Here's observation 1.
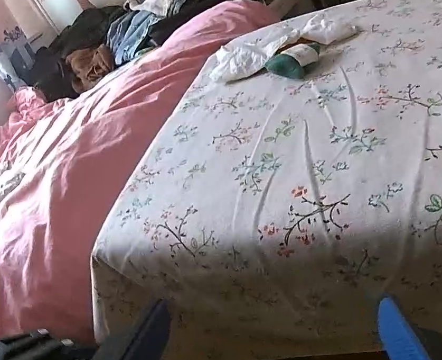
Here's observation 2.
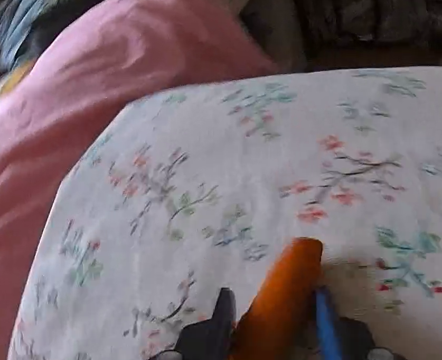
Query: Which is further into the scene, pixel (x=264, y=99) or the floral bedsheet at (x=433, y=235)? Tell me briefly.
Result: The farther one is pixel (x=264, y=99).
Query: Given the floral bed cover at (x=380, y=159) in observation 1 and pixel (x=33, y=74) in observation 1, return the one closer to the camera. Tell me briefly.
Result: I'd say the floral bed cover at (x=380, y=159) in observation 1.
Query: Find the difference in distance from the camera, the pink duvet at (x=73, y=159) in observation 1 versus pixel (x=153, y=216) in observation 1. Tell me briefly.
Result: 17.7 cm more distance.
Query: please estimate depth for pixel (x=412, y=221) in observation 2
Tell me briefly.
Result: Maybe 12.2 cm.
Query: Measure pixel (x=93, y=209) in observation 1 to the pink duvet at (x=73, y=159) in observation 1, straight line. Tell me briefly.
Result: The distance is about 9.9 cm.
